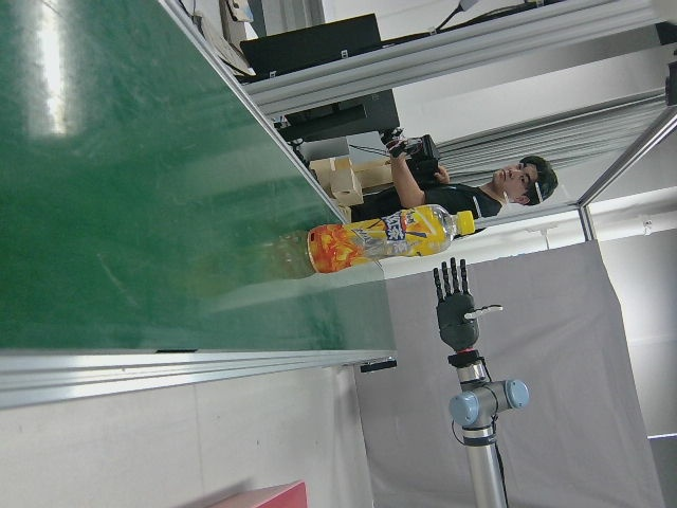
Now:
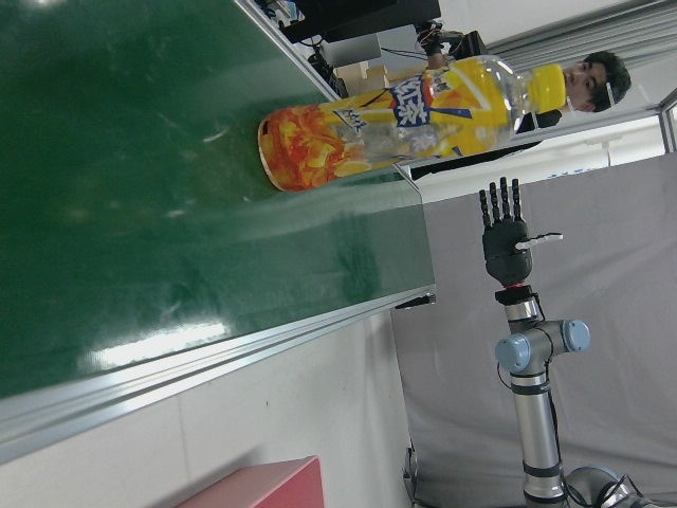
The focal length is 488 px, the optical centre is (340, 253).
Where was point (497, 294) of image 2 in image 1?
[450, 358]
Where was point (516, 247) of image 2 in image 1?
[465, 317]
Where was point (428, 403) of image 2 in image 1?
[391, 466]
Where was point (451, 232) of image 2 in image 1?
[409, 305]
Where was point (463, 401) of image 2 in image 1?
[423, 463]
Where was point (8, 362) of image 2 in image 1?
[208, 331]
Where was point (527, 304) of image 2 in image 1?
[475, 367]
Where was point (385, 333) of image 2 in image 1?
[350, 398]
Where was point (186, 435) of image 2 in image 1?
[202, 456]
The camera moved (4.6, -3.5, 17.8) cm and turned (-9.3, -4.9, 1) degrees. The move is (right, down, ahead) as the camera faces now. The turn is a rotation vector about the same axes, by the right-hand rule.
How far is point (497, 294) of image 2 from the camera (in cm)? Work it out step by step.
Same point in image 1: (450, 358)
Lens distortion: small
With the camera's turn undone = (450, 358) rotated by (9.3, 4.9, -1) degrees = (493, 276)
Shift in y = 276 - 294 = -18 px
Pixels from centre = 276 - 253 = 23 px
Depth = (focal length * move down - pixels from centre * move ahead) / shift = (488 * (-3.5) - 23 * 17.8) / (-18) = (-1708 - 409.4) / (-18) = -2117.4 / (-18) = 117.6 cm
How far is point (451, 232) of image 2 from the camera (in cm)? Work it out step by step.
Same point in image 1: (409, 305)
Lens distortion: small
With the camera's turn undone = (409, 305) rotated by (9.3, 4.9, -1) degrees = (452, 224)
Shift in y = 224 - 232 = -8 px, too small to triangulate
Estimated depth ≈ 160.8 cm
